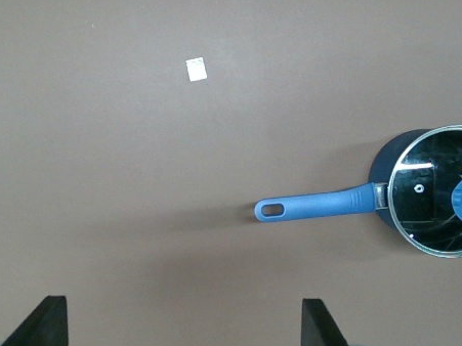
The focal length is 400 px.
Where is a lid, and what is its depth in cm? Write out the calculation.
Position in the image: (455, 181)
Edge pixels: (453, 126), (453, 256)
Apparent size = 256 - 126 = 130 px
True size: about 17.0 cm
Depth = focal length * true size / apparent size = 400 * 17.0 / 130 = 52.3 cm
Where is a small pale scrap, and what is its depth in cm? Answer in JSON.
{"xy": [195, 65], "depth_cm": 57.4}
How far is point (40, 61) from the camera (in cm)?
57.3
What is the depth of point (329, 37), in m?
0.57
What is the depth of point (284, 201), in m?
0.49
